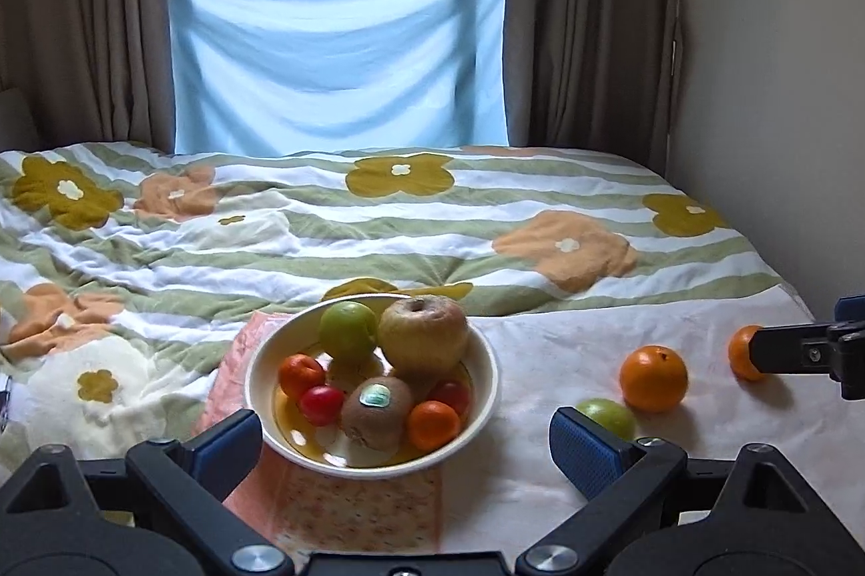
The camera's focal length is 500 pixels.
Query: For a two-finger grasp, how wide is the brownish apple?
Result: ~71 mm.
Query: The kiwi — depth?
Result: ~336 mm.
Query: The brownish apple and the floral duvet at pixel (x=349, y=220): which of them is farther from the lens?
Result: The floral duvet.
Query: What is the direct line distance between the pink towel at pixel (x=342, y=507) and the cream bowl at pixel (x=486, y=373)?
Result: ~149 mm.
